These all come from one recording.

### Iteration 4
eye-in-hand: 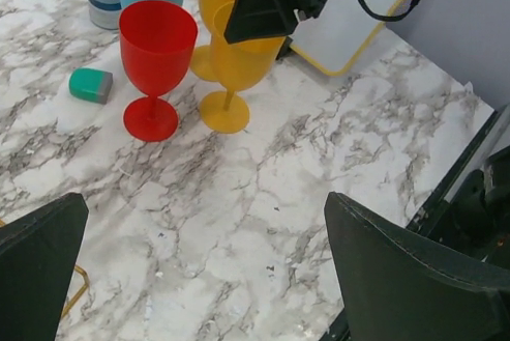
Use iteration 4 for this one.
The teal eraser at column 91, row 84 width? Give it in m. 0.055 metres, roughly.

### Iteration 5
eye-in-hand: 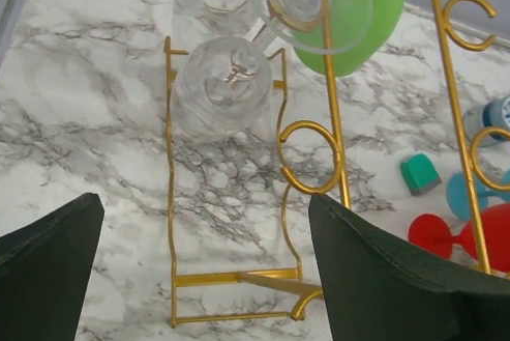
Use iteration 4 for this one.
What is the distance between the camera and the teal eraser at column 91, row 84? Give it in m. Close to 0.550 metres.
